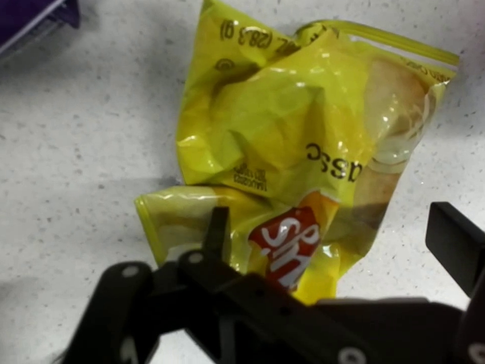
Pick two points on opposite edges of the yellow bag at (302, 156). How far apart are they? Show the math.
True span ≈ 9.2 cm
Opposite edges: (179, 115), (394, 188)
Apparent span = sqrt((394 - 179)^2 + (188 - 115)^2) = 227 px
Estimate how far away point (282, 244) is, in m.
0.14
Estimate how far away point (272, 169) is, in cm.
13.9
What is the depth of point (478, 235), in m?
0.13
